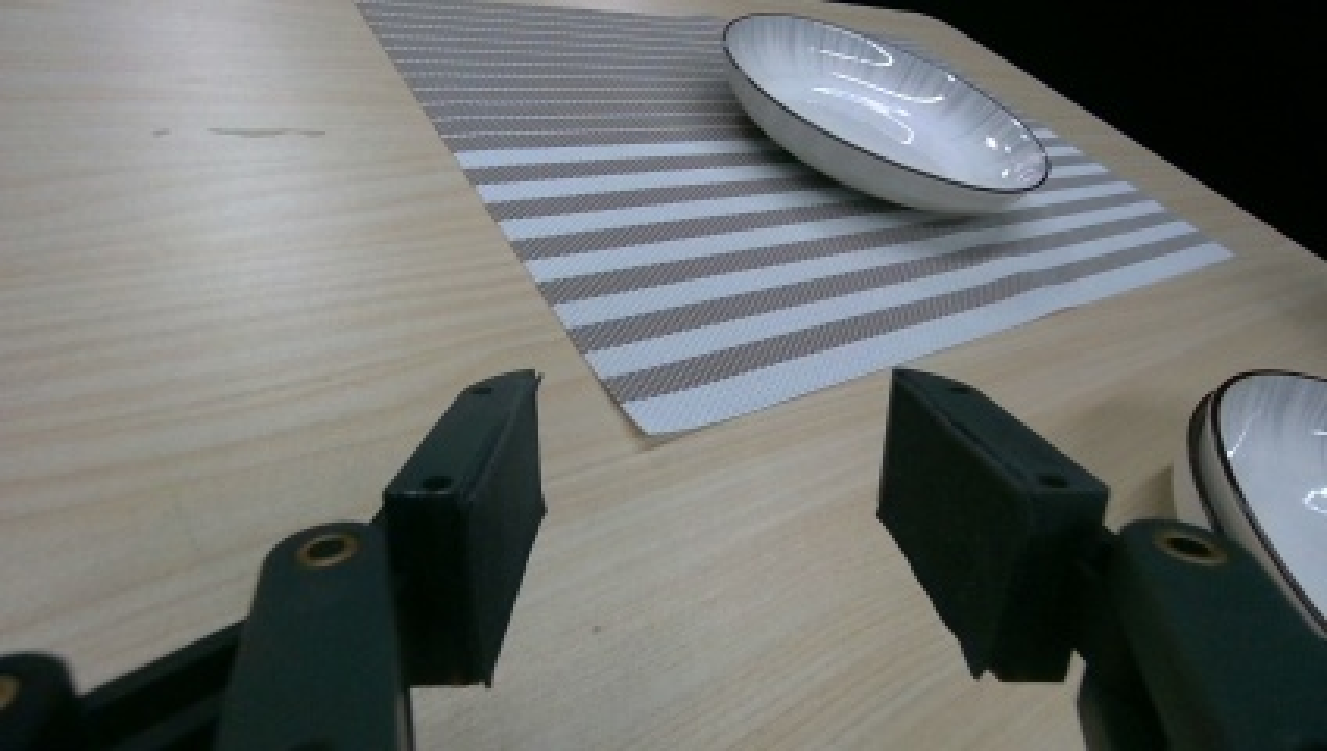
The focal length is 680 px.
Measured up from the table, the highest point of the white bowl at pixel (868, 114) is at 3.5 cm.
